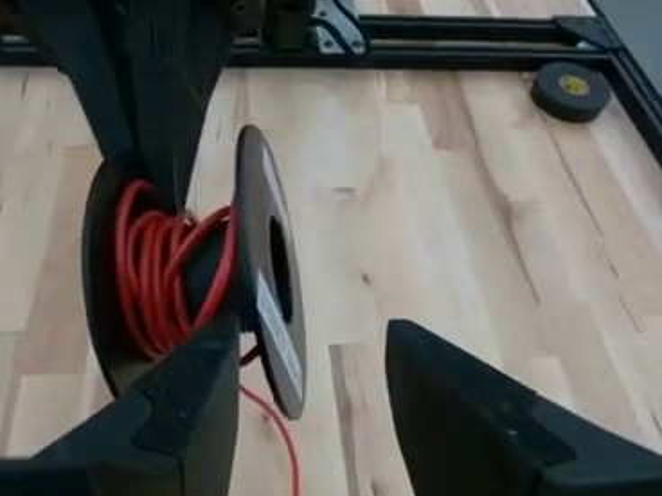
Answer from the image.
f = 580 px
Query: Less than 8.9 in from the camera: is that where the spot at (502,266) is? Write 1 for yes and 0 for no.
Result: 0
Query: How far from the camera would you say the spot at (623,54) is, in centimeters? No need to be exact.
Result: 69 cm.
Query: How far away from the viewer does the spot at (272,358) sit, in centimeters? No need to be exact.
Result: 12 cm.
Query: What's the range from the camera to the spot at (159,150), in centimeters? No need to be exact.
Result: 14 cm.
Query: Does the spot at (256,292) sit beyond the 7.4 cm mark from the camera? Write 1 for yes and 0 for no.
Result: 1
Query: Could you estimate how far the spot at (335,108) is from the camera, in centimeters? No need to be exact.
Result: 60 cm.
